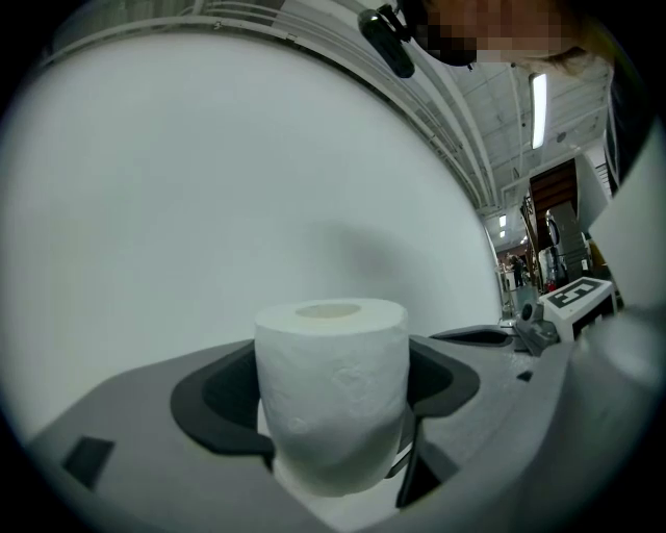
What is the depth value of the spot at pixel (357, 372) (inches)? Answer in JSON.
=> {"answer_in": 2.6}
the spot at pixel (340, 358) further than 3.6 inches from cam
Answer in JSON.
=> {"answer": false}
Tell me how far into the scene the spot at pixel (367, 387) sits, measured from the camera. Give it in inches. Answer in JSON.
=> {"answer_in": 2.6}
